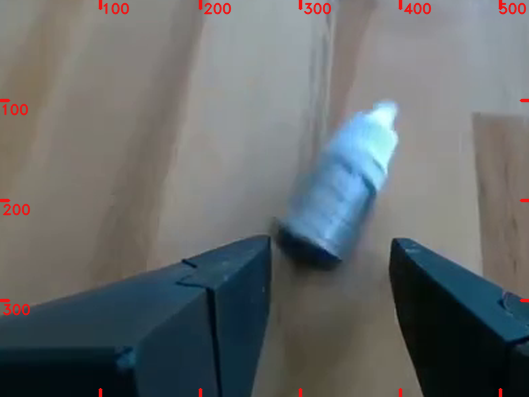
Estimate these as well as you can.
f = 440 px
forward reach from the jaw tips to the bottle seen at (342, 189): 0.2 inches
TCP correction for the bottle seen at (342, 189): right 0.1 inches; up 0.6 inches
